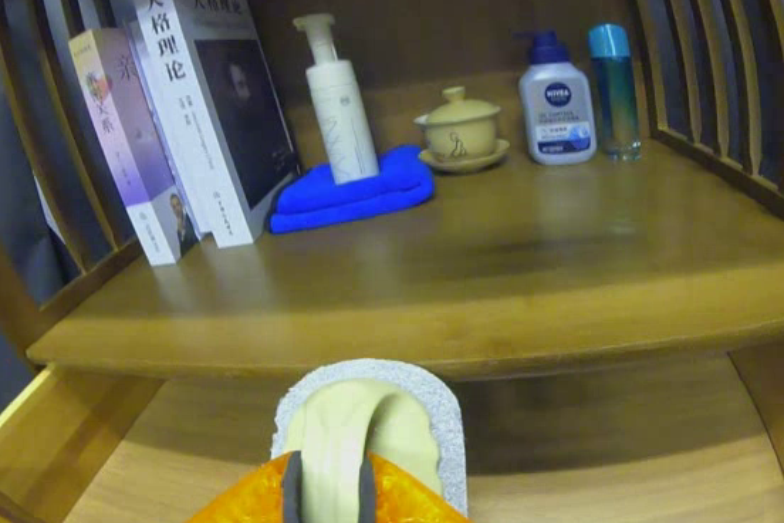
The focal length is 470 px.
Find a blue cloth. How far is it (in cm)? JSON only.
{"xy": [320, 203], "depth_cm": 36.5}
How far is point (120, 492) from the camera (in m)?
0.28
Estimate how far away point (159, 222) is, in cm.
36.0
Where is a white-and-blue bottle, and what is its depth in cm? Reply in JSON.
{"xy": [553, 87], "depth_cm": 33.7}
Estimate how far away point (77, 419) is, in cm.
30.2
